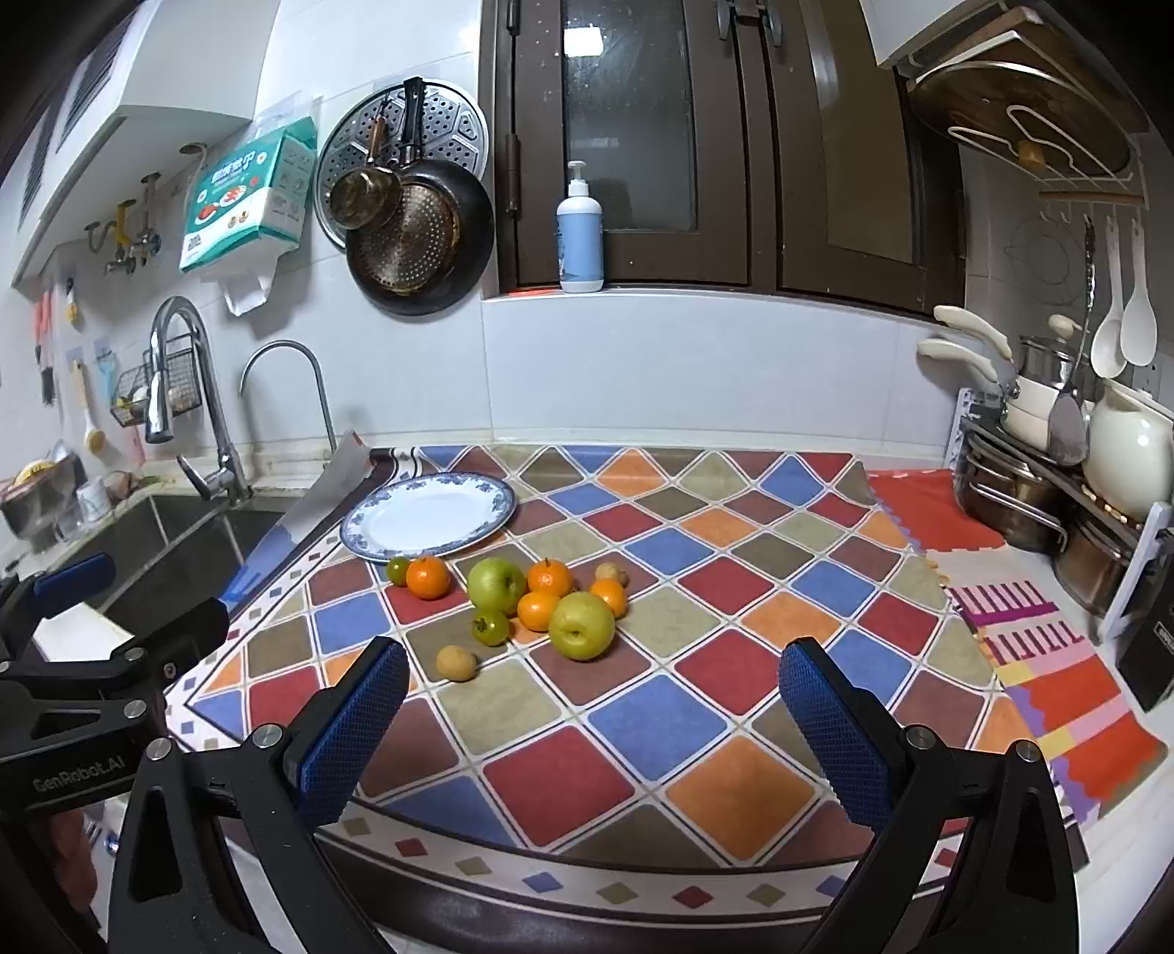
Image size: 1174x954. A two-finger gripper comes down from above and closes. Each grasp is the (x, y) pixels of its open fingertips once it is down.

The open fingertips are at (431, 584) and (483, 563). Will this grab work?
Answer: No

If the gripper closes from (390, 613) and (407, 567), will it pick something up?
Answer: No

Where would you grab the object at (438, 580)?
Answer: [[393, 594], [468, 578]]

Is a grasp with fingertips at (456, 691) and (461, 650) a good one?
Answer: Yes

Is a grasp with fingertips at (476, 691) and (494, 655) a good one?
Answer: No

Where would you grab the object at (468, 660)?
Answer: [[421, 673], [495, 664]]

